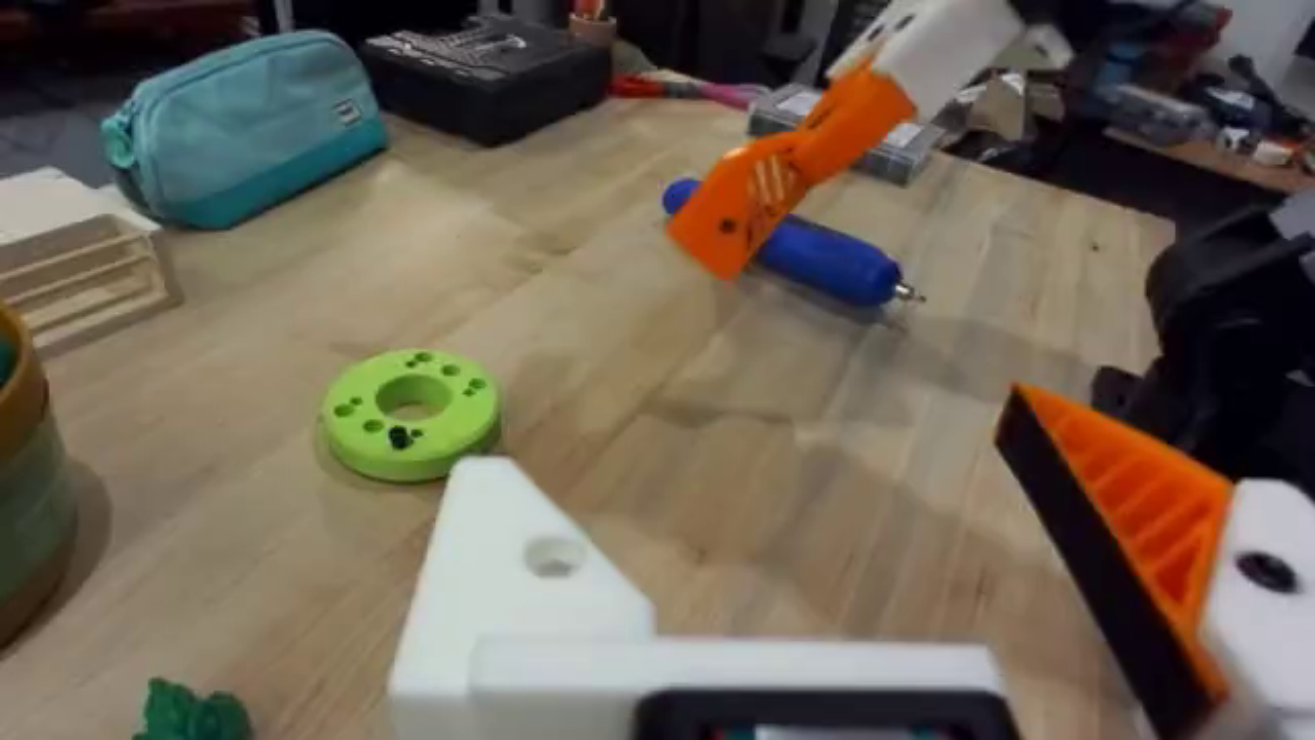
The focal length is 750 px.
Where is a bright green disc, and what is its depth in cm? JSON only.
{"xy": [407, 410], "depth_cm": 40.7}
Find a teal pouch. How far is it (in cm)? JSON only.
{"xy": [253, 122], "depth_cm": 54.3}
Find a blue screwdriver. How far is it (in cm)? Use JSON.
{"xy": [814, 255], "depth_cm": 55.4}
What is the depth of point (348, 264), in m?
0.518
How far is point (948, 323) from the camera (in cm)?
56.8
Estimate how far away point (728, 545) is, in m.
0.366
